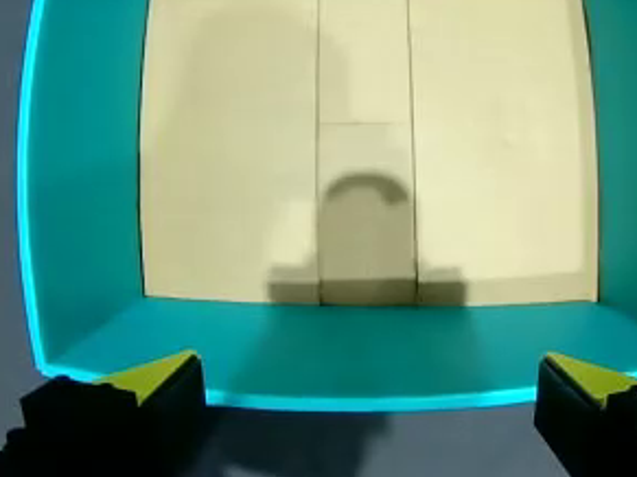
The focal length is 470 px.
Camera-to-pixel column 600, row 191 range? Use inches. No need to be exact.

roughly 12 in

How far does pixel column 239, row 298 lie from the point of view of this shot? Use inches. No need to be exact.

roughly 14 in

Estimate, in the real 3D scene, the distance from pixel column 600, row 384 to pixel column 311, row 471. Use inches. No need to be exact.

roughly 13 in

